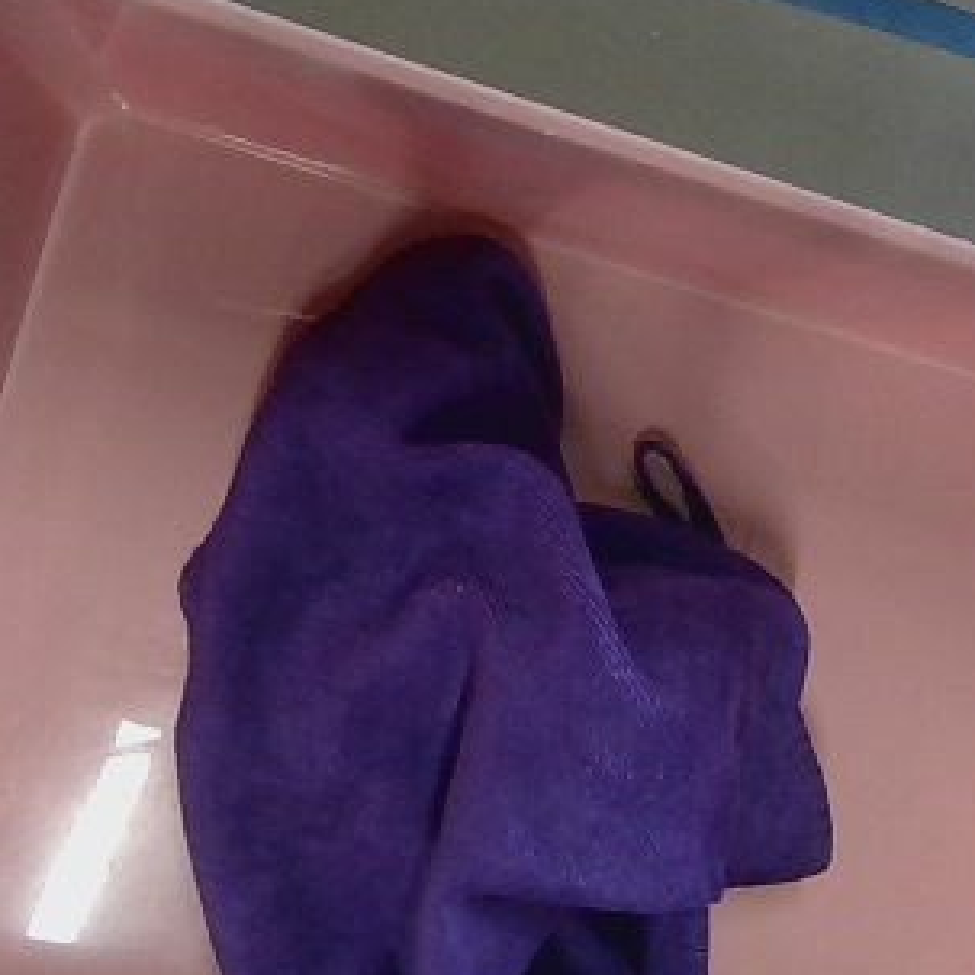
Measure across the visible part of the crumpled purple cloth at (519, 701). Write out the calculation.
True size ≈ 13.5 cm
Edge pixels: (175, 745), (804, 665)
Size in the image = √((804 - 175)² + (745 - 665)²) = 634 px
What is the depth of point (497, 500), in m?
0.297
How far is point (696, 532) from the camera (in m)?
0.338
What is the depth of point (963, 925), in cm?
36.1
